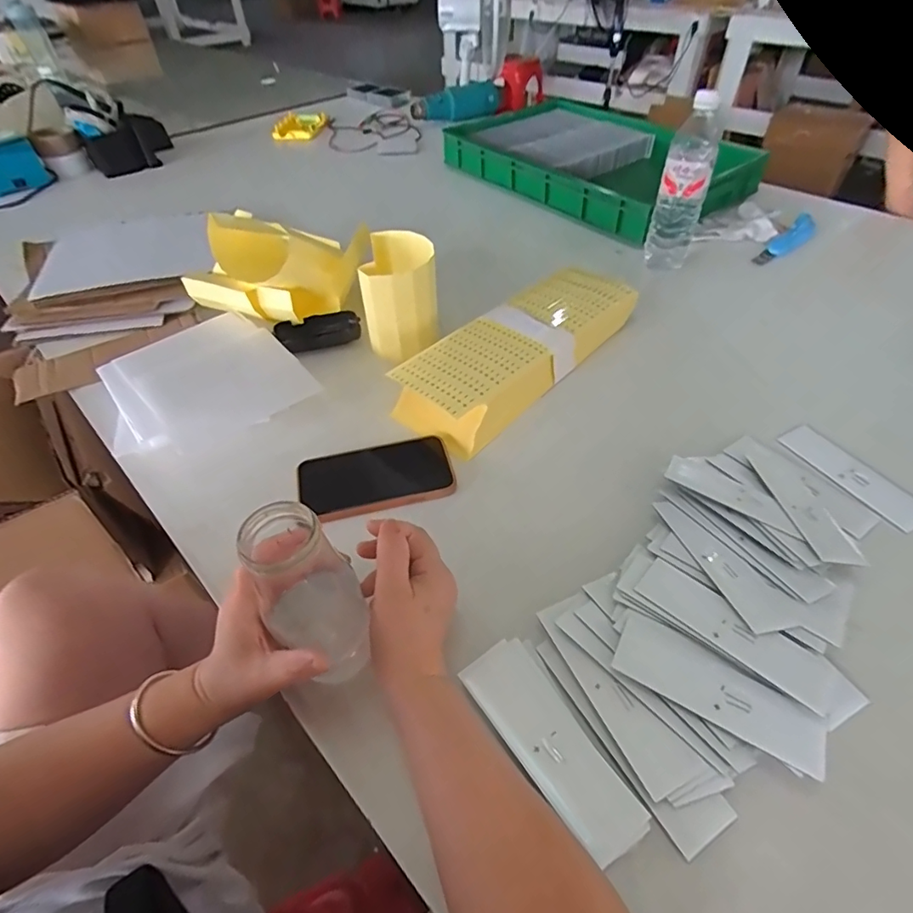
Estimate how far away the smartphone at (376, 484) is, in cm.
50.3
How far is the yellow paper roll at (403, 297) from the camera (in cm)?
63.4
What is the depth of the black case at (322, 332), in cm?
67.5
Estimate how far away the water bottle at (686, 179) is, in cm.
70.8
